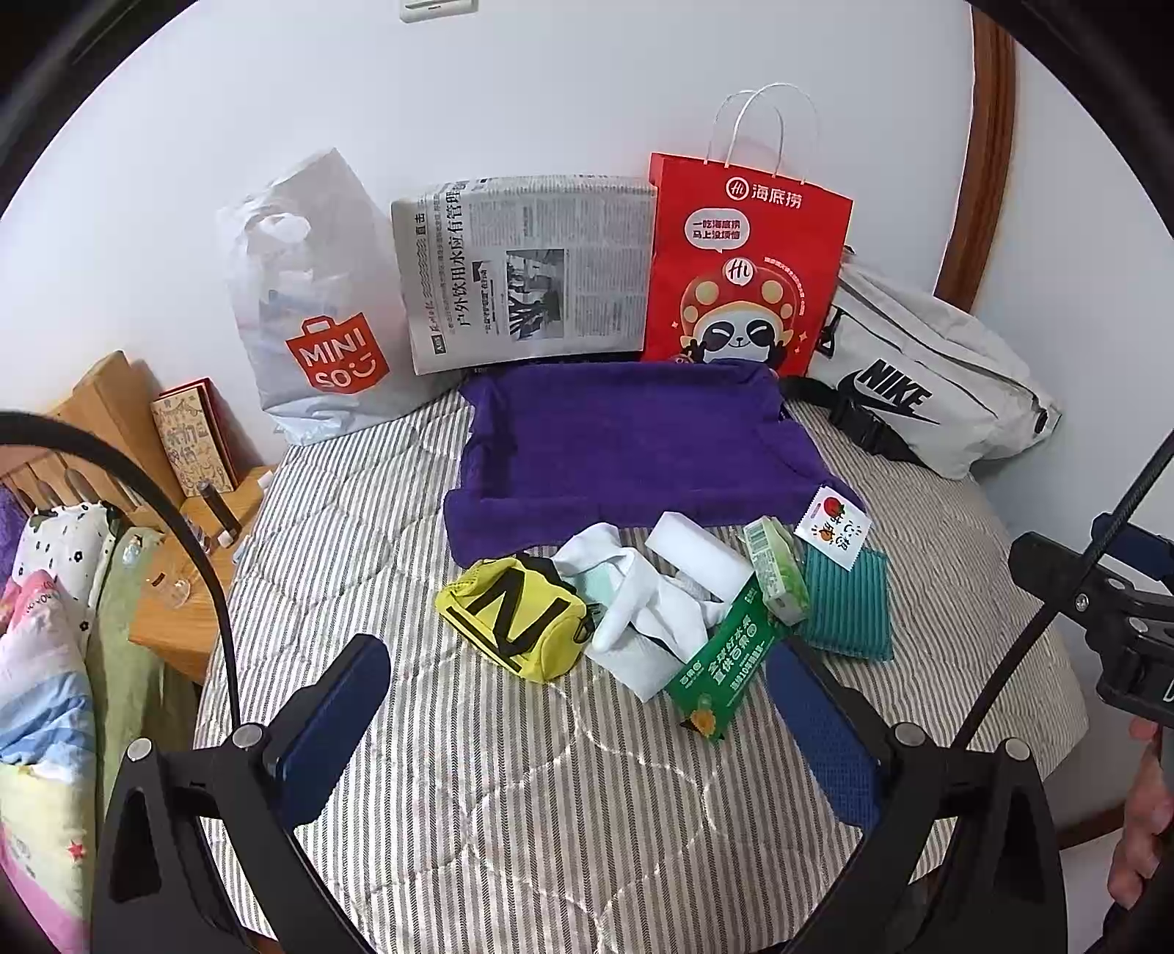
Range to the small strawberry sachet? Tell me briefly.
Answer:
Somewhere near 35.5 cm.
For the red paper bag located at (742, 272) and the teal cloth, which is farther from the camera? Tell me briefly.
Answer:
The red paper bag, I'd say.
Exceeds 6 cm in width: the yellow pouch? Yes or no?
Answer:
Yes.
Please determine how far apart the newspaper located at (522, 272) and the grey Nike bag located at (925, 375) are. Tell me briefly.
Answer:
Somewhere around 48.5 cm.
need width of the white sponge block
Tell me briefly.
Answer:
roughly 3.5 cm
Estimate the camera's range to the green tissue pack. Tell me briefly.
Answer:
Approximately 30.1 cm.
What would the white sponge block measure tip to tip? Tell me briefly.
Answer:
7.8 cm or so.
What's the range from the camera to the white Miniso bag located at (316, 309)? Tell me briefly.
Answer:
Roughly 32.2 cm.
